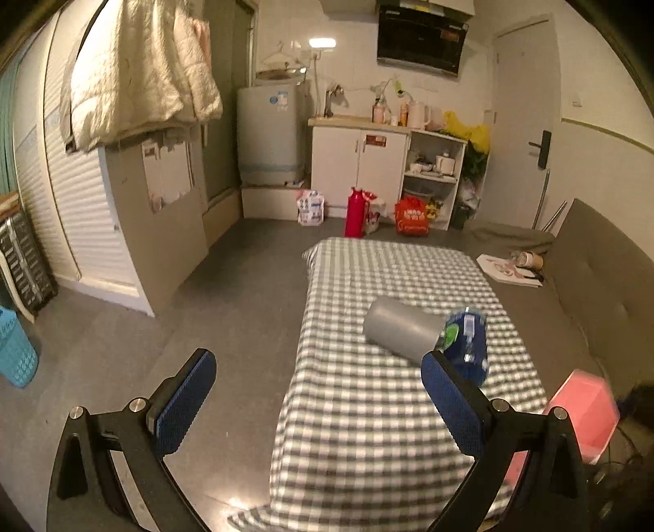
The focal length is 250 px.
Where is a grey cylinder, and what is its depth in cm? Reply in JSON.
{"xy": [400, 327], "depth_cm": 30.5}
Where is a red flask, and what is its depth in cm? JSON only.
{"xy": [355, 218], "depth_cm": 162.9}
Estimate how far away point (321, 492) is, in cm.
18.9
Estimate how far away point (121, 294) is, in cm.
102.1
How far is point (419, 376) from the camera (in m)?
0.31
